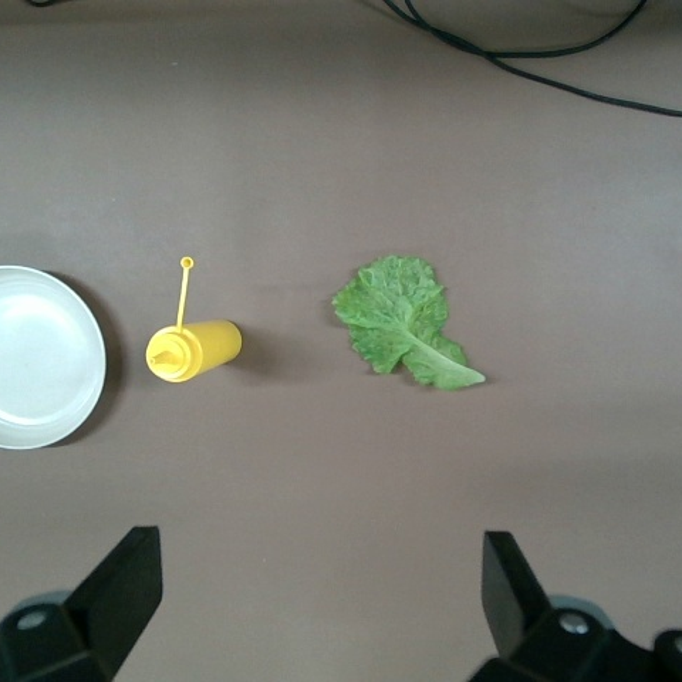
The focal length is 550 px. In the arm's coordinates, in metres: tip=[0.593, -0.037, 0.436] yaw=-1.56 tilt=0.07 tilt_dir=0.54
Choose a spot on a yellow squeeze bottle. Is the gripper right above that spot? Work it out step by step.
Yellow squeeze bottle: at (181, 351)
Where the gripper would land: (364, 375)
Offset right in the picture ≈ -0.146 m
Offset up in the picture ≈ 0.039 m
Picture right, in the arm's axes = (cos(yaw), sin(yaw)) = (cos(-1.56), sin(-1.56)) = (0.011, -1.000)
Picture up, in the arm's axes = (-sin(yaw), cos(yaw)) = (1.000, 0.011)
Move = offset right × picture right + offset up × picture up = -0.146 × (0.011, -1.000) + 0.039 × (1.000, 0.011) = (0.037, 0.146) m
Target = tip + move = (0.593, -0.037) + (0.037, 0.146) = (0.630, 0.109) m
Distance to move = √(0.037² + 0.146²) = 0.151 m
Lined up (within 0.02 m)? 0.151 ≥ 0.02, so no
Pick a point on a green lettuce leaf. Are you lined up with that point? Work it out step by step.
Green lettuce leaf: at (392, 306)
Where the gripper would land: (364, 375)
Offset right in the picture ≈ 0.032 m
Offset up in the picture ≈ 0.075 m
Picture right, in the arm's axes = (cos(yaw), sin(yaw)) = (cos(-1.56), sin(-1.56)) = (0.011, -1.000)
Picture up, in the arm's axes = (-sin(yaw), cos(yaw)) = (1.000, 0.011)
Move = offset right × picture right + offset up × picture up = 0.032 × (0.011, -1.000) + 0.075 × (1.000, 0.011) = (0.075, -0.031) m
Target = tip + move = (0.593, -0.037) + (0.075, -0.031) = (0.668, -0.068) m
Distance to move = √(0.075² + (-0.031)²) = 0.081 m
Lined up (within 0.02 m)? 0.081 ≥ 0.02, so no
